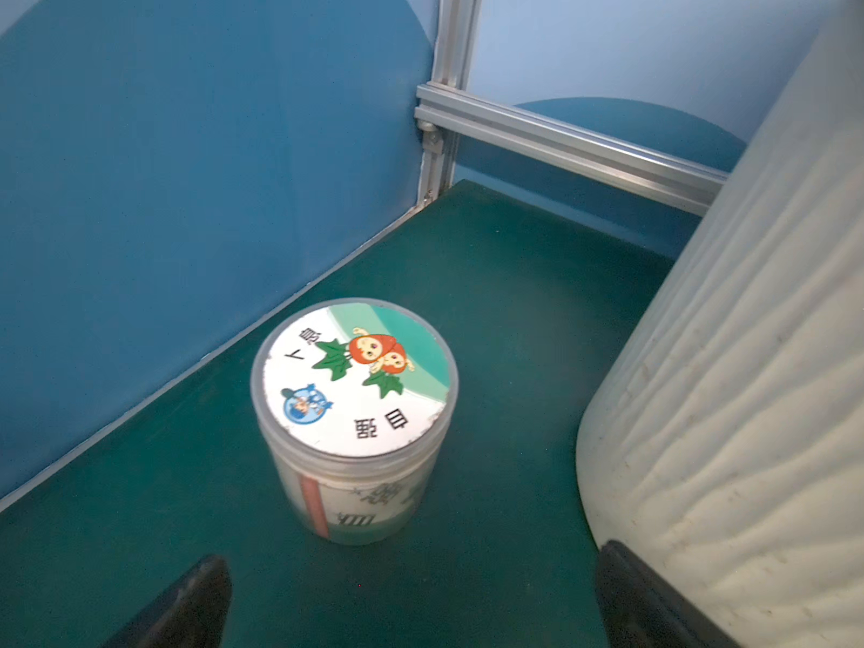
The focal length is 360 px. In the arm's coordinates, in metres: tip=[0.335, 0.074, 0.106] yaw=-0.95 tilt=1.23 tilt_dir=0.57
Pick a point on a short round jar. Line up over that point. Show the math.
Short round jar: pixel (354, 414)
Going straight down, the gripper lands at: (378, 622)
Gap right in the image ≈ -0.018 m
Gap up in the image ≈ 0.047 m
Image right, in the arm's axes = (cos(yaw), sin(yaw)) = (cos(-0.95), sin(-0.95)) = (0.582, -0.813)
Image up, in the arm's axes = (-sin(yaw), cos(yaw)) = (0.813, 0.582)
Move = gap right × image right + gap up × image up = -0.018 × (0.582, -0.813) + 0.047 × (0.813, 0.582) = (0.028, 0.042) m
Target = tip + move = (0.335, 0.074) + (0.028, 0.042) = (0.363, 0.116) m
Distance to move = √(0.028² + 0.042²) = 0.050 m
Lined up to begin with (within 0.02 m)? 0.050 ≥ 0.02, so no
